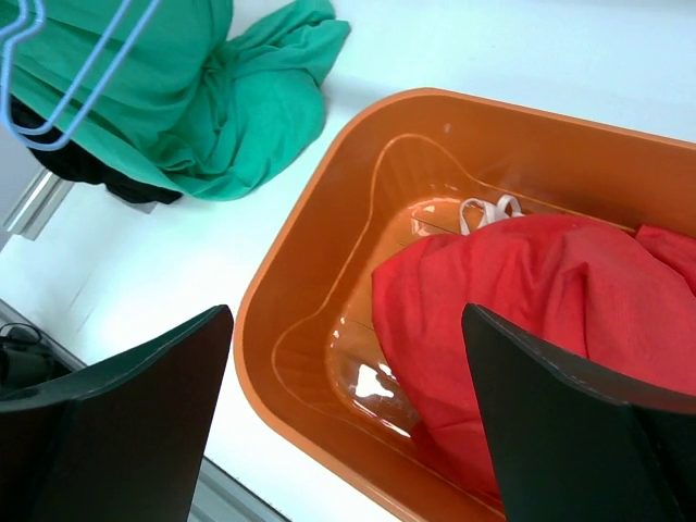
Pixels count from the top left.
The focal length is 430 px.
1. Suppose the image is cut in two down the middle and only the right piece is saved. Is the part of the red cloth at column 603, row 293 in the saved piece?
yes
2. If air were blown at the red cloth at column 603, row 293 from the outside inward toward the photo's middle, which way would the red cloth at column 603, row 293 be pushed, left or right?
left
